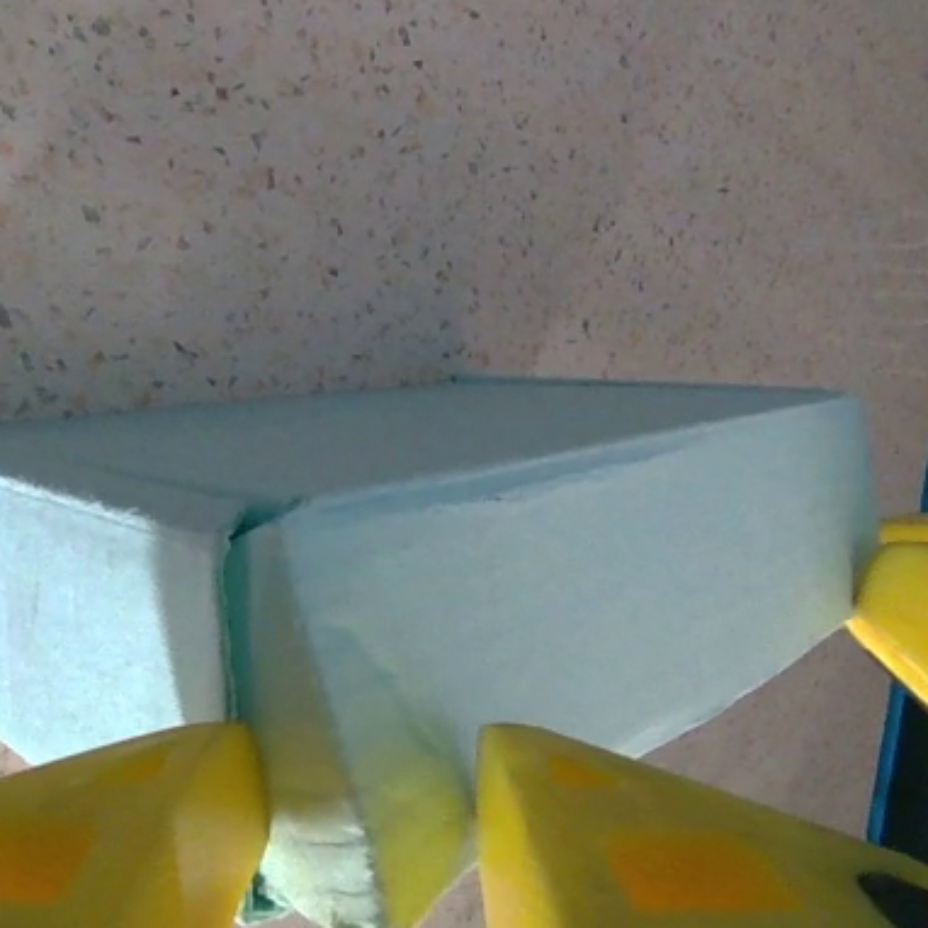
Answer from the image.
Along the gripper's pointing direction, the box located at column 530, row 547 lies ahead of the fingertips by 0.02 meters.
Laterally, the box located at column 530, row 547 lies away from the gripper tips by 0.02 meters to the right.
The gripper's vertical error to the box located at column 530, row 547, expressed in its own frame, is 0.01 meters up.
